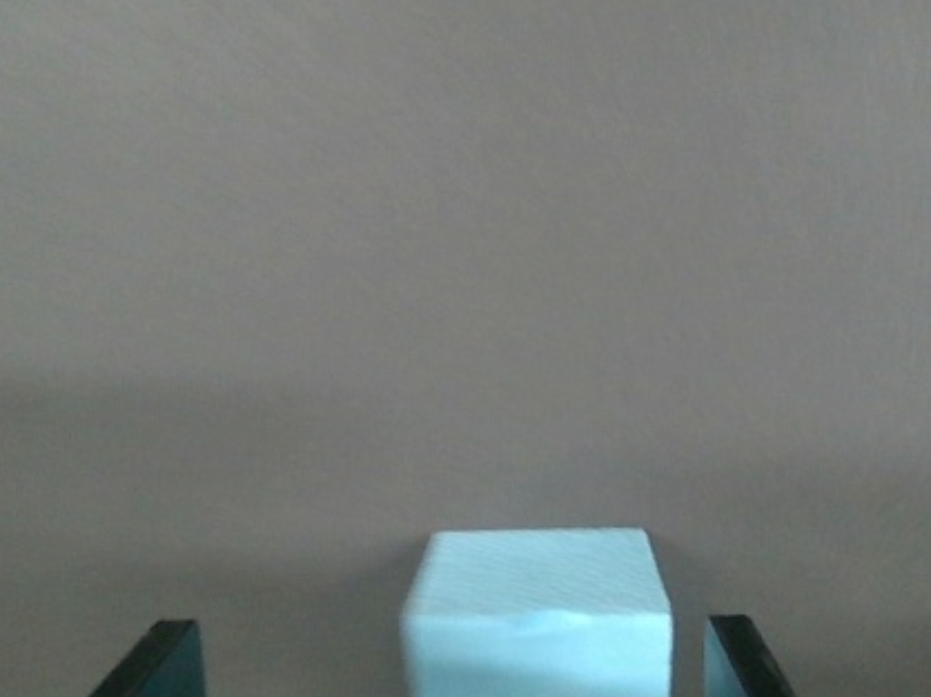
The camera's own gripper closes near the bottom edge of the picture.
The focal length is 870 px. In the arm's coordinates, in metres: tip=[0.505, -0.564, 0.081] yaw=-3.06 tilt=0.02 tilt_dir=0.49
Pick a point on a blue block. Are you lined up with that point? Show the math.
Blue block: pixel (528, 693)
Where the gripper would land: (473, 590)
Error right in the picture ≈ 0.013 m
Error up in the picture ≈ -0.020 m
Picture right, in the arm's axes = (cos(yaw), sin(yaw)) = (cos(-3.06), sin(-3.06)) = (-0.997, -0.082)
Picture up, in the arm's axes = (-sin(yaw), cos(yaw)) = (0.082, -0.997)
Move = error right × picture right + error up × picture up = 0.013 × (-0.997, -0.082) + (-0.020) × (0.082, -0.997) = (-0.015, 0.019) m
Target = tip + move = (0.505, -0.564) + (-0.015, 0.019) = (0.490, -0.545) m
Distance to move = √((-0.015)² + 0.019²) = 0.024 m
Lined up (within 0.02 m)? 0.024 ≥ 0.02, so no
